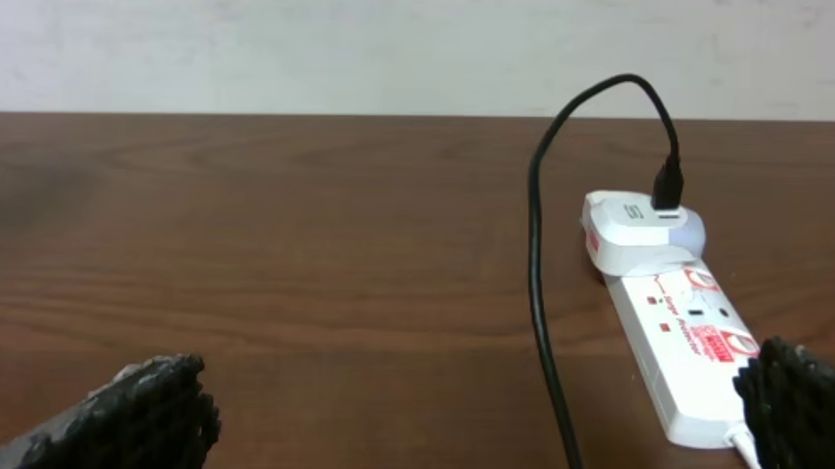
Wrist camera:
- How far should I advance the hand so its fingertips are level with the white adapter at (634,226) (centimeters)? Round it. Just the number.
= 23
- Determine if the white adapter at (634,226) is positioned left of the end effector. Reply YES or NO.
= NO
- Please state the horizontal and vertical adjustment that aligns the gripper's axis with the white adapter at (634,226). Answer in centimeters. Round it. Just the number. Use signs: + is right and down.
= (11, 8)
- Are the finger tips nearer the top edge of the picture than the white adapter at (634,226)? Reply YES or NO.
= NO
